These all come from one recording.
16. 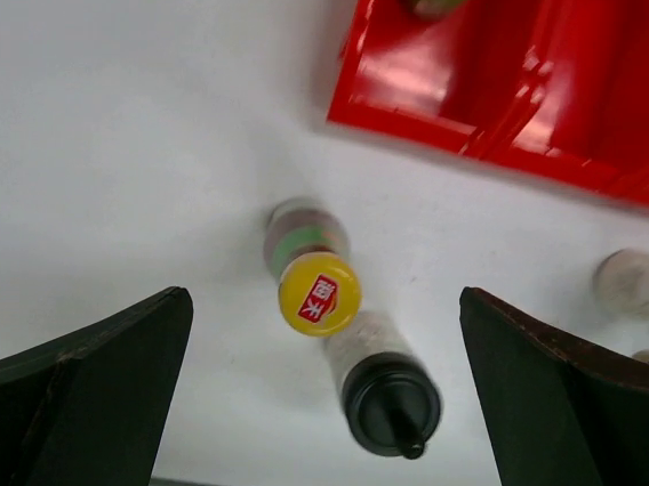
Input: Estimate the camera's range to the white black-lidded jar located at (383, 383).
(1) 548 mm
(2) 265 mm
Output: (2) 265 mm
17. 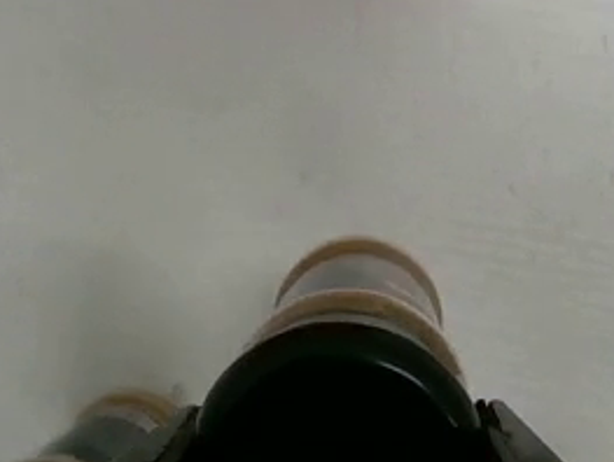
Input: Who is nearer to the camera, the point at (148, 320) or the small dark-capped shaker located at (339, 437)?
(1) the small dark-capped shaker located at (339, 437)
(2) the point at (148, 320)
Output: (1) the small dark-capped shaker located at (339, 437)
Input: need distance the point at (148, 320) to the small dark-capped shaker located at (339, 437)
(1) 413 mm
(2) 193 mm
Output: (2) 193 mm
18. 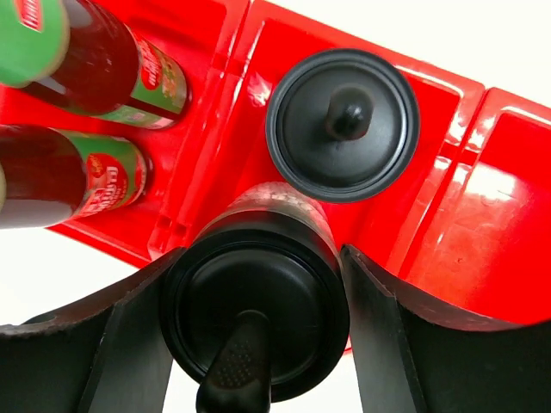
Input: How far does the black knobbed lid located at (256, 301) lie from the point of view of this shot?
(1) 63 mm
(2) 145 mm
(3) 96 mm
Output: (3) 96 mm
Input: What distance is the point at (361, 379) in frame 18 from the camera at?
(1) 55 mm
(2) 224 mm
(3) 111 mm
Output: (3) 111 mm
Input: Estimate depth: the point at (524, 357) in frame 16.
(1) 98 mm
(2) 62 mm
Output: (1) 98 mm
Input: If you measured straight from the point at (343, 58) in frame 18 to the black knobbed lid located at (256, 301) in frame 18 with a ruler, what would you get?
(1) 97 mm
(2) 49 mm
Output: (1) 97 mm
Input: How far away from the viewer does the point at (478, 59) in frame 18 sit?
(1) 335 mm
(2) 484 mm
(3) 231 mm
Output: (3) 231 mm
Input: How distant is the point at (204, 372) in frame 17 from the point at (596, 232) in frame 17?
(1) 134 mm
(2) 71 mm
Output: (1) 134 mm
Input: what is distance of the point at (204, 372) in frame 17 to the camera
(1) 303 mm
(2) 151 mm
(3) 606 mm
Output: (1) 303 mm
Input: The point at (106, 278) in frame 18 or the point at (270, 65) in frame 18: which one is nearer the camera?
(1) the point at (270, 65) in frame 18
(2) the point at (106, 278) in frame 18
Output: (1) the point at (270, 65) in frame 18
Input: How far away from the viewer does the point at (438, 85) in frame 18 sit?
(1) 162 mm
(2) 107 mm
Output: (1) 162 mm
